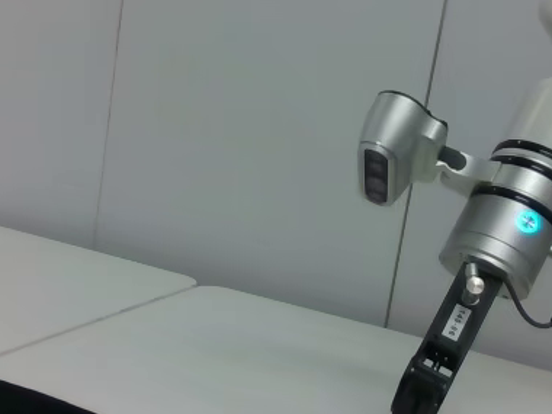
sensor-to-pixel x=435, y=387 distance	482 millimeters
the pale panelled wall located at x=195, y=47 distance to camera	974 millimeters
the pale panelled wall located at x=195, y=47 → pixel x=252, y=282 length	267 millimeters
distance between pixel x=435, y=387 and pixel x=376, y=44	498 millimeters
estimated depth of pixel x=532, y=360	866 millimeters
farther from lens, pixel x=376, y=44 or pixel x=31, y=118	pixel x=31, y=118
